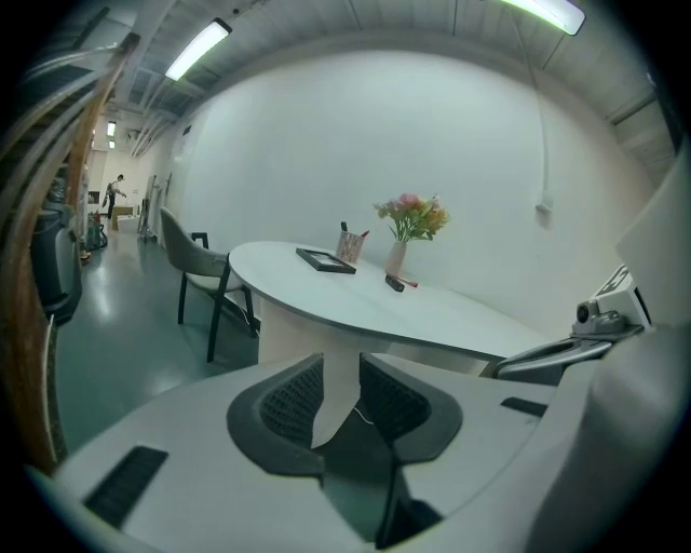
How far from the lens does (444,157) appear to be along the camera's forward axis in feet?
2.02

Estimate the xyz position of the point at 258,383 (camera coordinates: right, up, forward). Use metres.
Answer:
(-0.040, -0.052, 0.064)

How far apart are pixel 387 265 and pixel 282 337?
0.45m

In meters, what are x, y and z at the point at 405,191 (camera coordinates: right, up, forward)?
(0.290, 0.390, 0.703)

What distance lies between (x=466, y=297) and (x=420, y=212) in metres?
0.47

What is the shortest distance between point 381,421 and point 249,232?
1.25m

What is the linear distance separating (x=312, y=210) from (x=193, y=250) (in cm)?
62.1

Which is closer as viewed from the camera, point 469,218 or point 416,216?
point 416,216

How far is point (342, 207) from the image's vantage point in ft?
2.67

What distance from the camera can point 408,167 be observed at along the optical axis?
2.229 ft

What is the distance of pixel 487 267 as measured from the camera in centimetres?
62.5

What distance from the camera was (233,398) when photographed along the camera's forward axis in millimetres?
50

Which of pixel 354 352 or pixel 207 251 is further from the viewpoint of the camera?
pixel 207 251

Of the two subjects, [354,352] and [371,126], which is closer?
[354,352]

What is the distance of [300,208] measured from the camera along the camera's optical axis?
0.89 metres

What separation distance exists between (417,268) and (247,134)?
63.44 inches

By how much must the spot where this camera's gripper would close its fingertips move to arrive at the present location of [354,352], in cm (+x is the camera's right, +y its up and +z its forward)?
(1.2, -10.0, 18.9)

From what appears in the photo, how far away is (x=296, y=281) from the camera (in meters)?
0.28

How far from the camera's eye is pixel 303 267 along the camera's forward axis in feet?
1.20

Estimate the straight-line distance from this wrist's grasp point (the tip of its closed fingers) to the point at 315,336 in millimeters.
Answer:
194

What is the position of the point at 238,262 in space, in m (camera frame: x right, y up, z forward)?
(-0.196, 0.020, 0.271)

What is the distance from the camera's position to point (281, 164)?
2.962 feet

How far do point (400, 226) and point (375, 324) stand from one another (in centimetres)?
47.5

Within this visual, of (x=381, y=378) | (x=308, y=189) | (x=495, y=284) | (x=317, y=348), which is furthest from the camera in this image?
(x=308, y=189)

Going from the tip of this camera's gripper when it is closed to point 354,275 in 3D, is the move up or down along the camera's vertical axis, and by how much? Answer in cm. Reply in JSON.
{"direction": "up", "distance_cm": 4.8}

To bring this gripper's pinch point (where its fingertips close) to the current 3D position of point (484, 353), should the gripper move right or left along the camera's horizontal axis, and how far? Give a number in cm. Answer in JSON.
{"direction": "right", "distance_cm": 21.8}

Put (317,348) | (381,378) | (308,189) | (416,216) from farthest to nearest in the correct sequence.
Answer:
(308,189) > (416,216) > (317,348) > (381,378)
